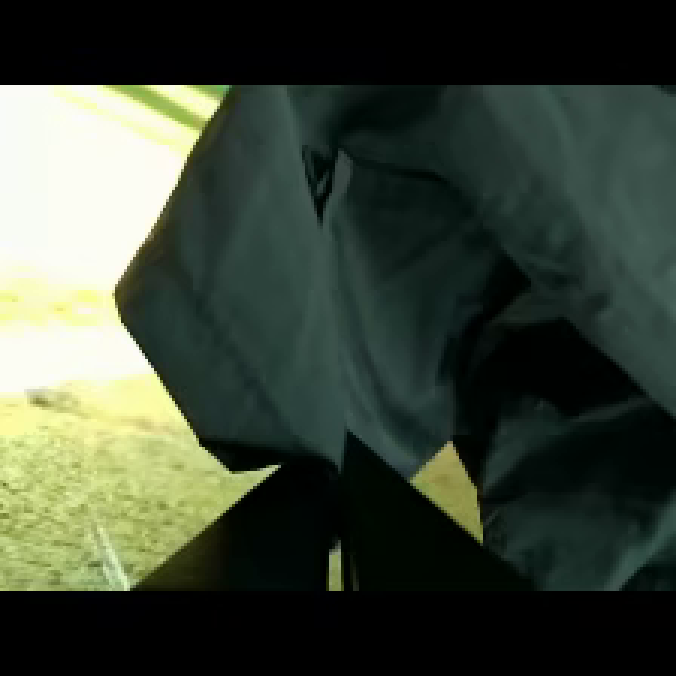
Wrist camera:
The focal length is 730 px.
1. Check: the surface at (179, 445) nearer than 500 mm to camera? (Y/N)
Y
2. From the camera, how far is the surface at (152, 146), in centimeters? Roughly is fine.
19 cm
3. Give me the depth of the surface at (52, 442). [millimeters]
199 mm
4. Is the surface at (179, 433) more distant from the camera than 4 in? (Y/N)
Y
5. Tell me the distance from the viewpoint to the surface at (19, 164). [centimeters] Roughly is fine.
17 cm
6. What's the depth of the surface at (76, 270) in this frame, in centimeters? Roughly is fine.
19 cm
